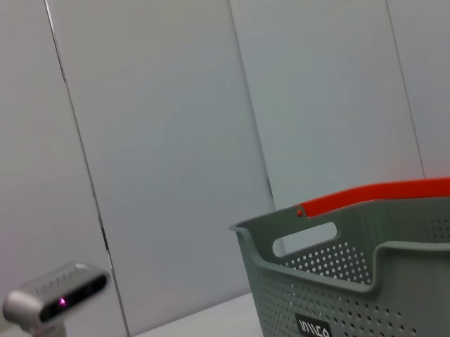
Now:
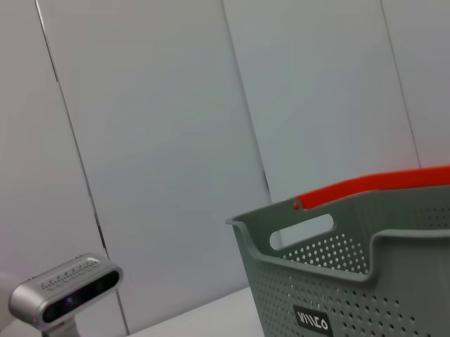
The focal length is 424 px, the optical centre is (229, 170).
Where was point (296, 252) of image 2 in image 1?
[299, 260]
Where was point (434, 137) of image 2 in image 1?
[439, 148]
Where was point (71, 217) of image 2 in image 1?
[75, 218]
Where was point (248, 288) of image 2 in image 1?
[250, 294]
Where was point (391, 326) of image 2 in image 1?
[393, 336]
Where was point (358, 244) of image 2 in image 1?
[361, 253]
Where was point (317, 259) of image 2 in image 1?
[319, 267]
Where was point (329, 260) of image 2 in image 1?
[331, 269]
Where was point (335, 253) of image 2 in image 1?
[337, 261]
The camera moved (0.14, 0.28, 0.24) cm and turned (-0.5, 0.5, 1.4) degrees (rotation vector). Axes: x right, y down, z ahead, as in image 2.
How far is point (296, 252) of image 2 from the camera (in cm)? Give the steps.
In image 1: (299, 260)
Lens distortion: small
Corrected for the turn = (299, 260) rotated by (0.5, -0.5, -1.4) degrees = (297, 254)
Shift in y = 254 − 252 = 2 px, too small to triangulate
Depth ≈ 60.7 cm
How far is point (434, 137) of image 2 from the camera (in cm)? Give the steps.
In image 1: (439, 148)
Lens distortion: small
Corrected for the turn = (439, 148) rotated by (0.5, -0.5, -1.4) degrees = (434, 139)
Shift in y = 139 − 137 = 2 px, too small to triangulate
Depth ≈ 56.5 cm
